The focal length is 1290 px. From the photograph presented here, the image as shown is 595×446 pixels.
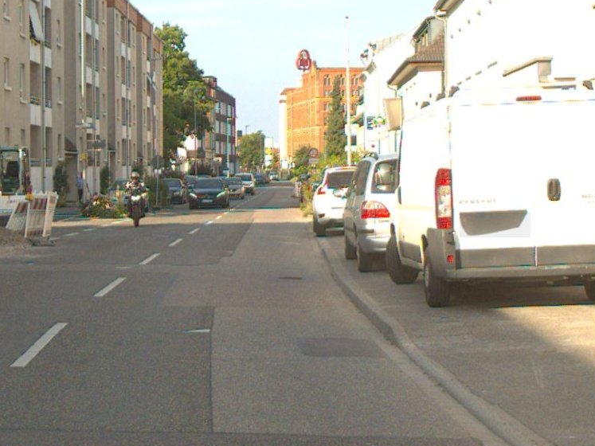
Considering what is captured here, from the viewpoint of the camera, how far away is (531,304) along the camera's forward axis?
46.3ft

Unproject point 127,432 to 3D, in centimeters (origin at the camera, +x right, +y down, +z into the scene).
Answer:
(-100, 118, 760)

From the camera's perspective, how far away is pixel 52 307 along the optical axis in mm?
14642

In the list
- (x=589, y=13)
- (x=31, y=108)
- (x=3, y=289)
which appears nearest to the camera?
(x=3, y=289)

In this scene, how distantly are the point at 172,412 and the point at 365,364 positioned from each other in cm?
292

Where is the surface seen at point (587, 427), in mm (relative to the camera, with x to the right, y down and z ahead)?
(1764, 1188, 8141)

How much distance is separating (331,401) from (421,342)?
10.7 feet

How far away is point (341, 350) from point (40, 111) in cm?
4939

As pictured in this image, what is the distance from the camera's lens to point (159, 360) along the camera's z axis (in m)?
10.6

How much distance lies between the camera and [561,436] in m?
7.90

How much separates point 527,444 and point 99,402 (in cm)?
274

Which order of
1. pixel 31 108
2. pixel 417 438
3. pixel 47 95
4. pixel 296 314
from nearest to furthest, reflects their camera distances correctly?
pixel 417 438, pixel 296 314, pixel 31 108, pixel 47 95

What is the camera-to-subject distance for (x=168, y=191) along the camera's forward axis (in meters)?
63.5

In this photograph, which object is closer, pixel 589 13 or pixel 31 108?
pixel 589 13

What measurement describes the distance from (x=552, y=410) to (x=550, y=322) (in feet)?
13.6

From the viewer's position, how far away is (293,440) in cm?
752

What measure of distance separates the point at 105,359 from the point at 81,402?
1.90 m

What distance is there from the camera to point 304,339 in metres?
12.2

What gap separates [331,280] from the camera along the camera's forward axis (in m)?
19.0

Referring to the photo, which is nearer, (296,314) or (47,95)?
(296,314)

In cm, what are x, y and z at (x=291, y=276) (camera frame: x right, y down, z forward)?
(-11, 77, 1941)

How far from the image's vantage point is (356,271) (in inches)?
758

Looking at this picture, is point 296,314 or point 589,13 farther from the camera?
point 589,13
